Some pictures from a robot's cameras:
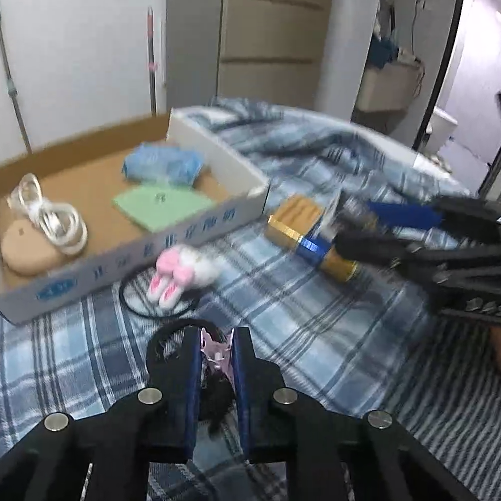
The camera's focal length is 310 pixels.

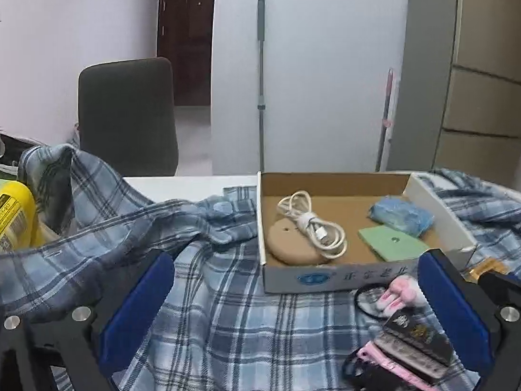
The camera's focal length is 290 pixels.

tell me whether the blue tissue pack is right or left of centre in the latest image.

right

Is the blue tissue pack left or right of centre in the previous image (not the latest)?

left

